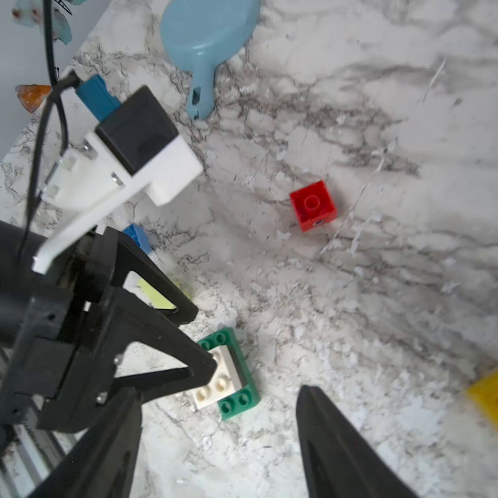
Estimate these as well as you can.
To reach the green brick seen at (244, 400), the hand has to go right.
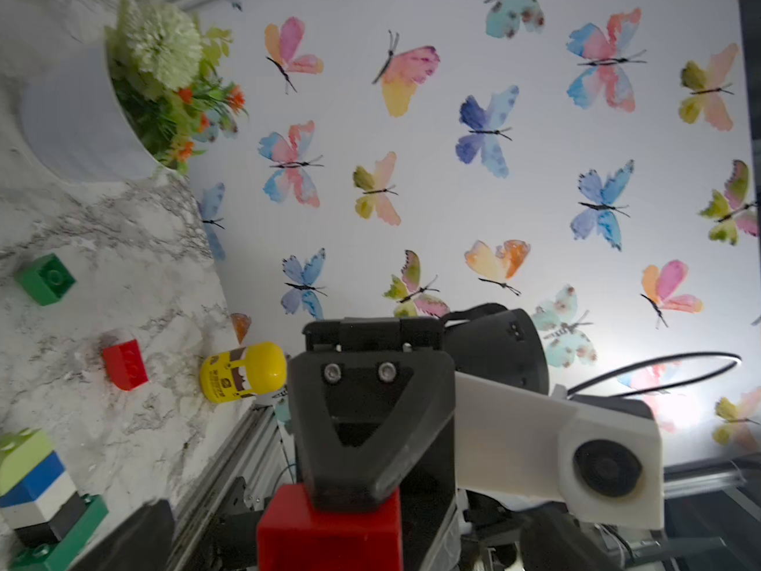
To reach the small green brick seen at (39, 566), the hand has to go left.
